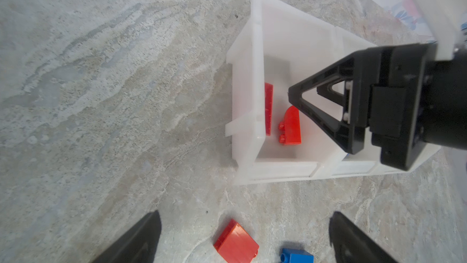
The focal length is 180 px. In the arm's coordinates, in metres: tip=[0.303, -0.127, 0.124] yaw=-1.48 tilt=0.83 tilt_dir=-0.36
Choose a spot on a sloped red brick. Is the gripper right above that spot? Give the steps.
Sloped red brick: pixel (236, 248)
Going straight down, the gripper lands at: (196, 195)
Offset right in the image ~ 0.041 m
Offset up in the image ~ -0.049 m
Image right, in the arm's axes = (cos(yaw), sin(yaw)) = (cos(-1.48), sin(-1.48)) = (0.091, -0.996)
Image up, in the arm's axes = (-sin(yaw), cos(yaw)) = (0.996, 0.091)
Move = offset right * image right + offset up * image up = 0.041 * (0.091, -0.996) + (-0.049) * (0.996, 0.091) = (-0.045, -0.045) m
Target = tip + move = (0.303, -0.127) + (-0.045, -0.045) = (0.258, -0.172) m
Length of the move = sqrt((-0.045)**2 + (-0.045)**2) = 0.064 m
Lined up (within 0.02 m)? 0.064 >= 0.02, so no
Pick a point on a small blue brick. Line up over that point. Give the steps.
Small blue brick: pixel (296, 262)
Going straight down, the gripper lands at: (196, 195)
Offset right in the image ~ 0.119 m
Offset up in the image ~ -0.075 m
Image right, in the arm's axes = (cos(yaw), sin(yaw)) = (cos(-1.48), sin(-1.48)) = (0.091, -0.996)
Image up, in the arm's axes = (-sin(yaw), cos(yaw)) = (0.996, 0.091)
Move = offset right * image right + offset up * image up = 0.119 * (0.091, -0.996) + (-0.075) * (0.996, 0.091) = (-0.064, -0.125) m
Target = tip + move = (0.303, -0.127) + (-0.064, -0.125) = (0.239, -0.252) m
Length of the move = sqrt((-0.064)**2 + (-0.125)**2) = 0.140 m
Lined up before moving (within 0.02 m)? 0.140 >= 0.02, so no
